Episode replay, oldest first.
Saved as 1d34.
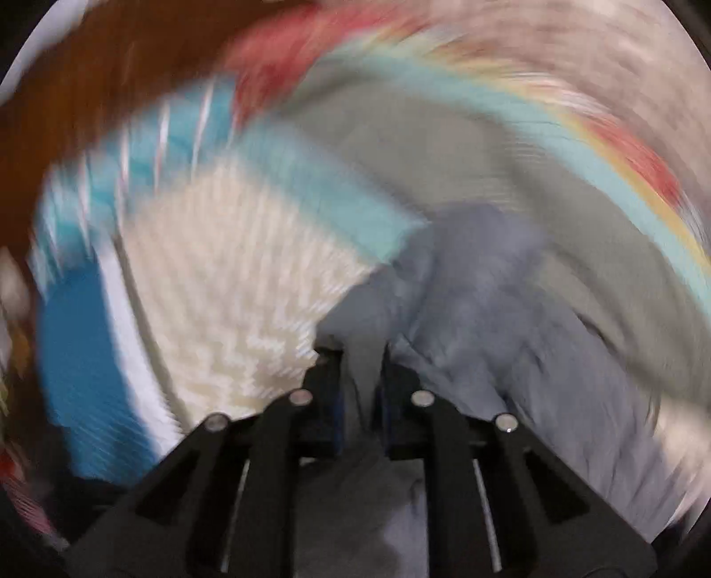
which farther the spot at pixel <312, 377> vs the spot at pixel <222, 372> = The spot at pixel <222, 372>
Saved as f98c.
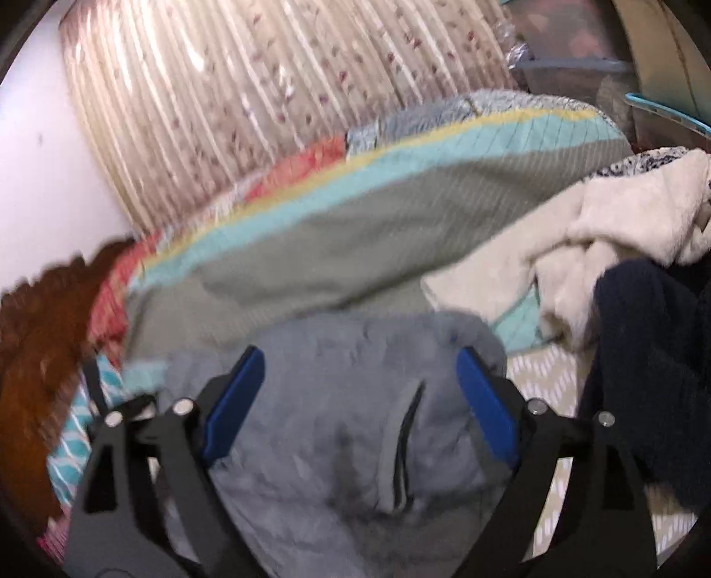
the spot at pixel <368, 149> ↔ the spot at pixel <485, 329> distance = 408 mm
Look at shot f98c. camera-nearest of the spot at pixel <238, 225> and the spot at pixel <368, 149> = The spot at pixel <368, 149>
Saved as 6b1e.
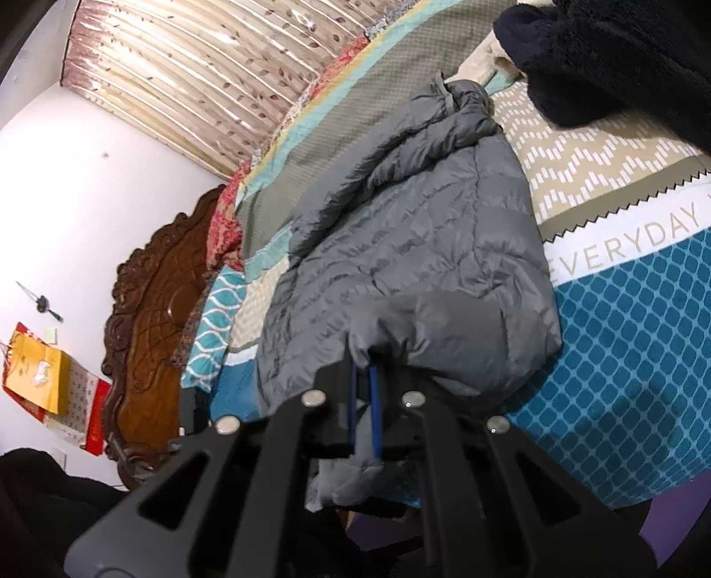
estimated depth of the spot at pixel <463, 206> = 277 mm
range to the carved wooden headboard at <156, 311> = 1065 mm
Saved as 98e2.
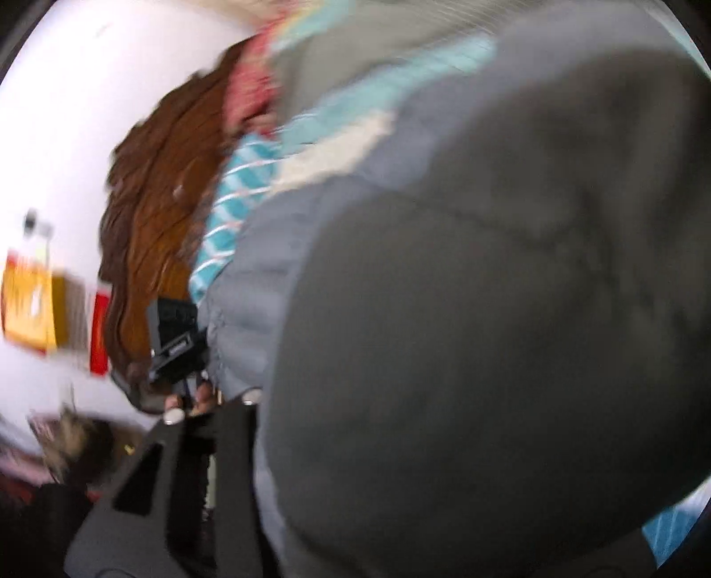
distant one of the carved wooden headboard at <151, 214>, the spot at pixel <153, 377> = The carved wooden headboard at <151, 214>
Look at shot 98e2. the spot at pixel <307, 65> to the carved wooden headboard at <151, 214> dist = 787 mm
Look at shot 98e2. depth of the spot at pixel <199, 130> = 817 mm
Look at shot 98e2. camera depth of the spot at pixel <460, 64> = 249 mm
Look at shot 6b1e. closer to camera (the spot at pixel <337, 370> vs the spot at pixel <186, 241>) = The spot at pixel <337, 370>
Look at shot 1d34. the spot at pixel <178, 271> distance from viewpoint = 183 mm
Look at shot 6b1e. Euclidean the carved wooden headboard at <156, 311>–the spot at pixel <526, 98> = 1520 mm
